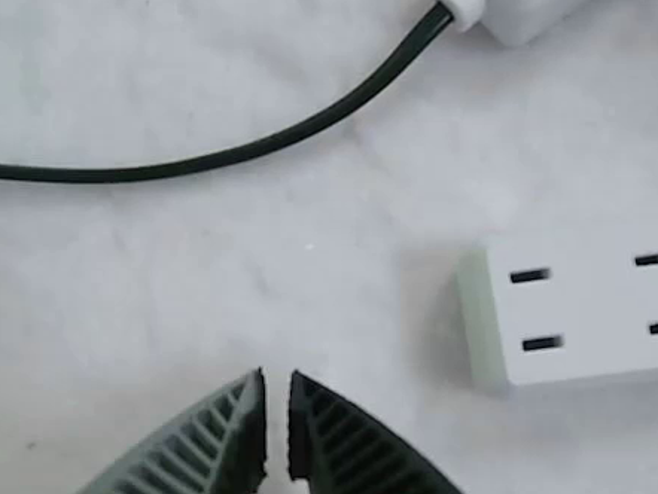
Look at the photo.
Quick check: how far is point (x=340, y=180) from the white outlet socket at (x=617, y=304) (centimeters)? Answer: About 6.5 cm
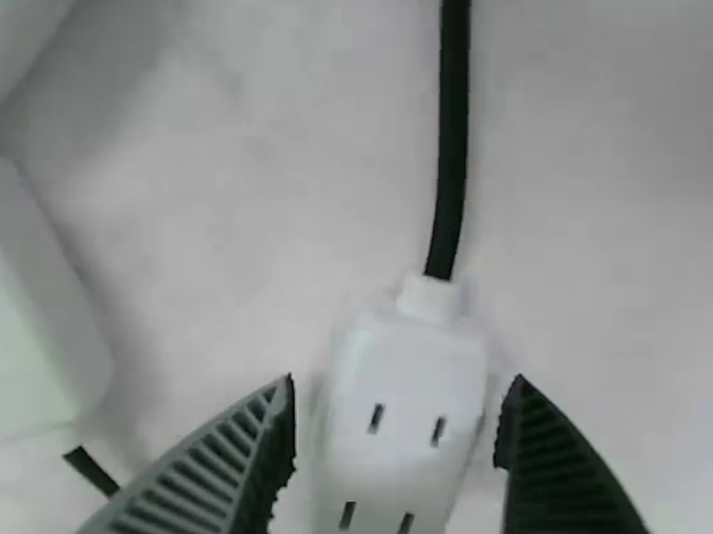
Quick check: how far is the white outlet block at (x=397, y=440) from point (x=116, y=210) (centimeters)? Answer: About 7.4 cm
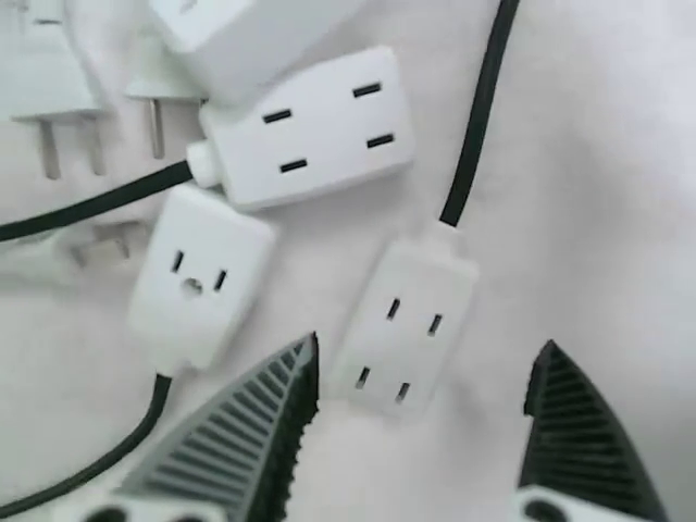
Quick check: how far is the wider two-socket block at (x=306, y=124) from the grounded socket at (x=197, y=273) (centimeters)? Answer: About 5.2 cm
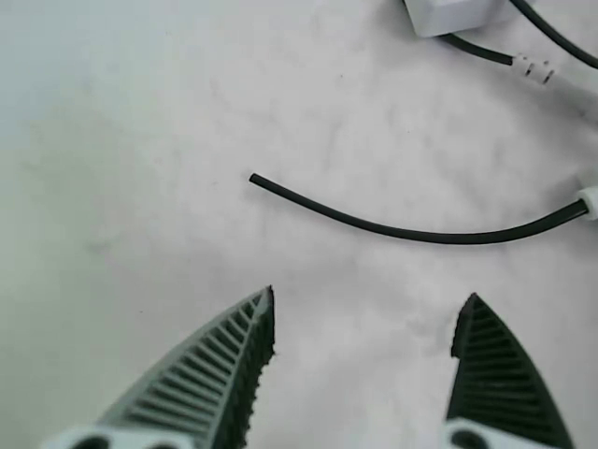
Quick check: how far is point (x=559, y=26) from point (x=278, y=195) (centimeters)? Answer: About 13.1 cm
